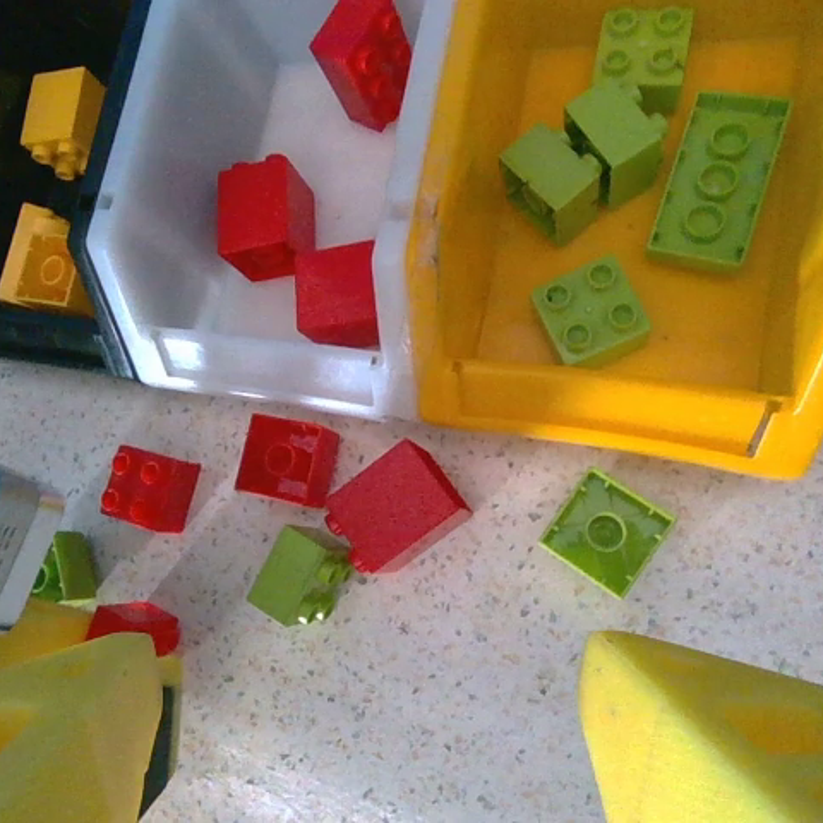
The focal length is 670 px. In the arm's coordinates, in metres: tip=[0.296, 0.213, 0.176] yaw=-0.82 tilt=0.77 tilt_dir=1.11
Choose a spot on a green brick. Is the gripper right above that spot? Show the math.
Green brick: pixel (707, 218)
Where the gripper would land: (511, 617)
Gap right in the picture ~ 0.080 m
Gap up in the picture ~ 0.137 m
Picture right, in the arm's axes = (cos(yaw), sin(yaw)) = (cos(-0.82), sin(-0.82)) = (0.682, -0.731)
Picture up, in the arm's axes = (-sin(yaw), cos(yaw)) = (0.731, 0.682)
Move = gap right * picture right + gap up * picture up = 0.080 * (0.682, -0.731) + 0.137 * (0.731, 0.682) = (0.155, 0.035) m
Target = tip + move = (0.296, 0.213) + (0.155, 0.035) = (0.451, 0.248) m
Length of the move = sqrt(0.155**2 + 0.035**2) = 0.159 m
Lined up (within 0.02 m)? 0.159 >= 0.02, so no
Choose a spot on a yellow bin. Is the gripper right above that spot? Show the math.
Yellow bin: pixel (787, 338)
Where the gripper would land: (511, 617)
Gap right in the picture ~ 0.093 m
Gap up in the picture ~ 0.082 m
Picture right, in the arm's axes = (cos(yaw), sin(yaw)) = (cos(-0.82), sin(-0.82)) = (0.682, -0.731)
Picture up, in the arm's axes = (-sin(yaw), cos(yaw)) = (0.731, 0.682)
Move = gap right * picture right + gap up * picture up = 0.093 * (0.682, -0.731) + 0.082 * (0.731, 0.682) = (0.123, -0.012) m
Target = tip + move = (0.296, 0.213) + (0.123, -0.012) = (0.419, 0.201) m
Length of the move = sqrt(0.123**2 + (-0.012)**2) = 0.124 m
Lined up (within 0.02 m)? 0.124 >= 0.02, so no
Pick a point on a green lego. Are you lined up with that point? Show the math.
Green lego: pixel (592, 316)
Where the gripper would land: (511, 617)
Gap right in the picture ~ 0.038 m
Gap up in the picture ~ 0.101 m
Picture right, in the arm's axes = (cos(yaw), sin(yaw)) = (cos(-0.82), sin(-0.82)) = (0.682, -0.731)
Picture up, in the arm's axes = (-sin(yaw), cos(yaw)) = (0.731, 0.682)
Move = gap right * picture right + gap up * picture up = 0.038 * (0.682, -0.731) + 0.101 * (0.731, 0.682) = (0.100, 0.041) m
Target = tip + move = (0.296, 0.213) + (0.100, 0.041) = (0.396, 0.254) m
Length of the move = sqrt(0.100**2 + 0.041**2) = 0.108 m
Lined up (within 0.02 m)? 0.108 >= 0.02, so no
